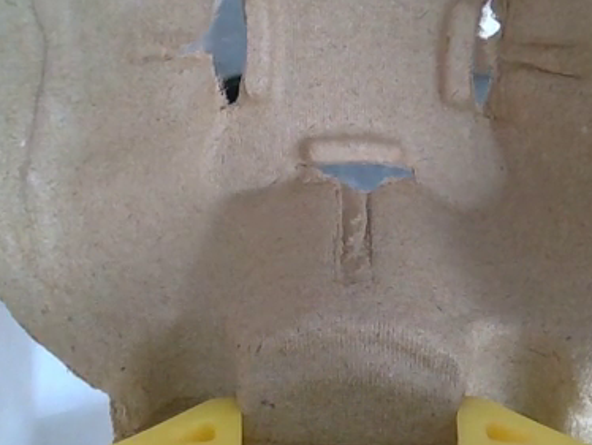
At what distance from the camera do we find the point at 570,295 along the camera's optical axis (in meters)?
0.09

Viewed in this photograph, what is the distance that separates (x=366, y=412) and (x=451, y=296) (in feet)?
0.07

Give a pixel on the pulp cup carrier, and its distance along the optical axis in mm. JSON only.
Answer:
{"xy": [349, 140], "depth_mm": 101}

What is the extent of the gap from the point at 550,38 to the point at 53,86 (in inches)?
2.72

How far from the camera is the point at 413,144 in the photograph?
0.327 feet

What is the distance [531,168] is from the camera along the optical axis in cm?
9.3

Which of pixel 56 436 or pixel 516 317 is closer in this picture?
pixel 516 317

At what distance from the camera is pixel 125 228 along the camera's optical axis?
92mm

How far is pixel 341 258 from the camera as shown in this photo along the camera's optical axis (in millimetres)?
92

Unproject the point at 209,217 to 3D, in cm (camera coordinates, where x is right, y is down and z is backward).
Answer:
(-1.3, -0.1, -9.9)

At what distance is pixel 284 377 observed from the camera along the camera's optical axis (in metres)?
0.09

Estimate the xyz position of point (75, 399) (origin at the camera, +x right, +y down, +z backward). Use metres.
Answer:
(-0.149, 0.120, -0.435)

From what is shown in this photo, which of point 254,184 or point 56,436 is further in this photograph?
point 56,436

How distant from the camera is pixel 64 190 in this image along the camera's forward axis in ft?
0.28

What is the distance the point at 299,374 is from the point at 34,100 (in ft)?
0.16

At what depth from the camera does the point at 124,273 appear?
3.62 inches

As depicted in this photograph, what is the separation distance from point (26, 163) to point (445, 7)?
6.7 centimetres
